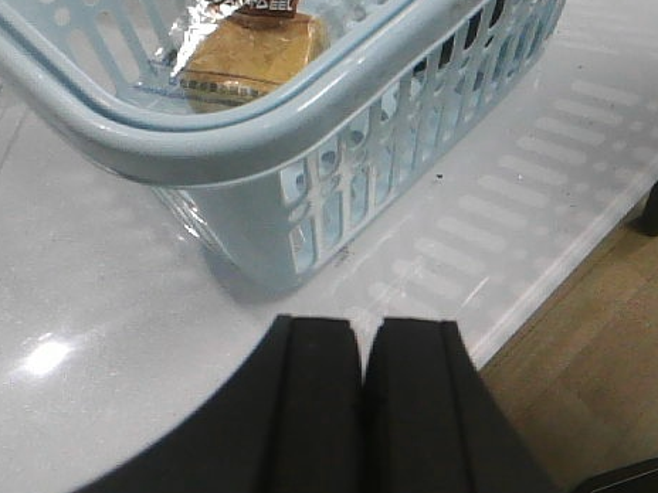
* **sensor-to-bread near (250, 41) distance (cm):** 40.9
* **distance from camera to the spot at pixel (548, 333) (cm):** 116.4
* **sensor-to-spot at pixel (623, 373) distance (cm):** 112.1
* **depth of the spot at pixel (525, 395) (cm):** 112.2
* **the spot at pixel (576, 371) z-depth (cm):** 113.0
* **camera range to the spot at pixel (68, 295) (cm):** 40.0
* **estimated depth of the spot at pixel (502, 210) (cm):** 39.9
